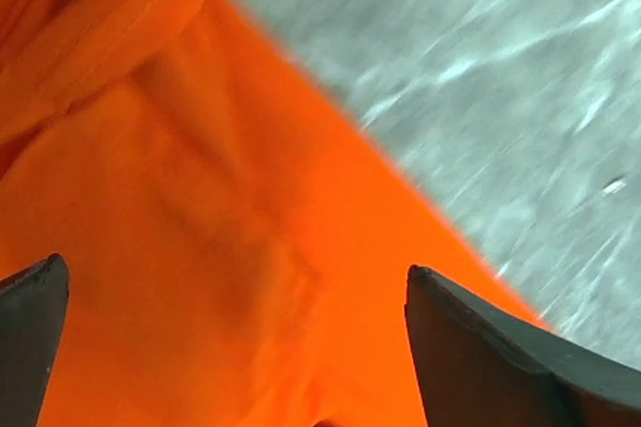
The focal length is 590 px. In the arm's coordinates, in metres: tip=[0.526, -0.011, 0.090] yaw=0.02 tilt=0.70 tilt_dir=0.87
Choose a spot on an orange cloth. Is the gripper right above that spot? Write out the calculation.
Orange cloth: pixel (232, 415)
Where the gripper would land: (148, 192)
Offset right in the image ≈ 0.025 m
Offset up in the image ≈ -0.099 m
Image right, in the arm's axes = (cos(yaw), sin(yaw)) = (cos(0.02), sin(0.02)) = (1.000, 0.020)
Image up, in the arm's axes = (-sin(yaw), cos(yaw)) = (-0.020, 1.000)
Move = offset right × image right + offset up × image up = 0.025 × (1.000, 0.020) + (-0.099) × (-0.020, 1.000) = (0.027, -0.099) m
Goal = tip + move = (0.526, -0.011) + (0.027, -0.099) = (0.553, -0.110) m
Distance to move = √(0.027² + (-0.099)²) = 0.103 m
Lined up (within 0.02 m)? 0.103 ≥ 0.02, so no
